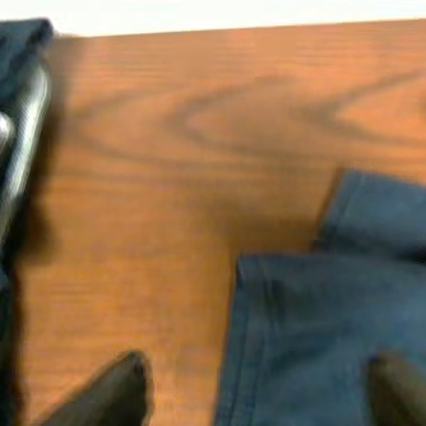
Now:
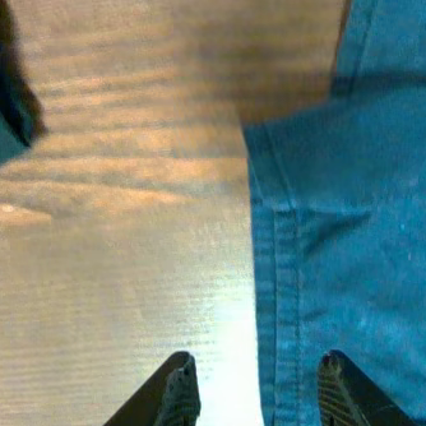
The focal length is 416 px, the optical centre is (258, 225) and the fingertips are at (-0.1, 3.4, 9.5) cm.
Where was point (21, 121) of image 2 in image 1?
[7, 418]
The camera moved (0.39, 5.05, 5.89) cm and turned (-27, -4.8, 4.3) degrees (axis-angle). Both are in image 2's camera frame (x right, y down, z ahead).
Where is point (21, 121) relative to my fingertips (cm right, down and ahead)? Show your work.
Match in image 1: (7, 418)
Lens distortion: small
With the camera's turn undone = (7, 418) rotated by (27, 4.8, -4.3) degrees = (80, 221)
Disparity in y = 221 - 121 = 100 px
Pixels from centre = 221 - 225 = -4 px
Depth = (focal length * move down - pixels from centre * move ahead) / disparity = (416 * 5.05 - (-4) * 5.89) / 100 = (2100.8 - (-23.56)) / 100 = 2124.36 / 100 = 21.2 cm
Right of the camera = (x - centre x) * depth / focal length = (21 - 258) * 21.2 / 416 = -12.1 cm
Down from the camera = (y - centre y) * depth / focal length = (121 - 225) * 21.2 / 416 = -5.3 cm
From the fingertips = (right, down, depth) - fingertips = (-12.1, -5.3, 21.2) - (-0.1, 3.4, 9.5) = (-12.0, -8.7, 11.7) cm
Between the fingers? no
